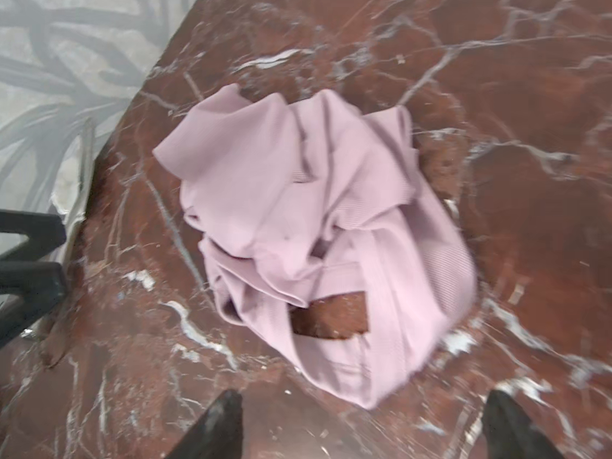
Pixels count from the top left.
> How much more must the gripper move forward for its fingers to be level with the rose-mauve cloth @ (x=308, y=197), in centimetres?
Roughly 20.3 cm ahead of the tips.
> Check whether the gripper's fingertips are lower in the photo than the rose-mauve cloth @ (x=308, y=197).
Yes.
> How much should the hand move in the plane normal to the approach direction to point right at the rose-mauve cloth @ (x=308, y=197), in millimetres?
You'd move 37 mm left and 46 mm down.
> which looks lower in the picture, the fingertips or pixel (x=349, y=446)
Pixel (x=349, y=446) is lower in the picture.
